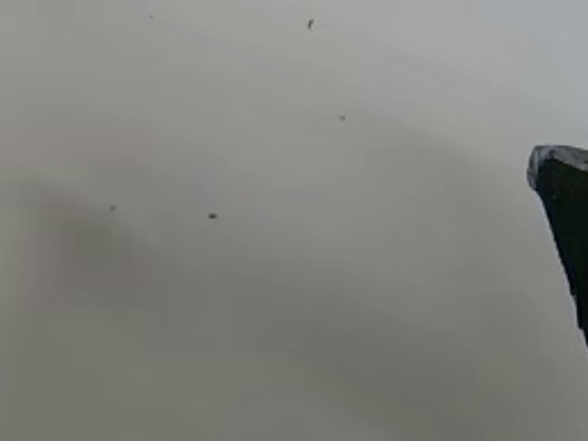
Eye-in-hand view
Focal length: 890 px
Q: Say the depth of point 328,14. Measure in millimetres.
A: 171 millimetres
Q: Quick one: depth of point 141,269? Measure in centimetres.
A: 14 centimetres
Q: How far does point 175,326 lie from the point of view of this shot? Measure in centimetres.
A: 13 centimetres
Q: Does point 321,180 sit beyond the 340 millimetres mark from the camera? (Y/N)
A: N
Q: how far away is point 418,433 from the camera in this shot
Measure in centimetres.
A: 12 centimetres
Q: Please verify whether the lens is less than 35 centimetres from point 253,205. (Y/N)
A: Y
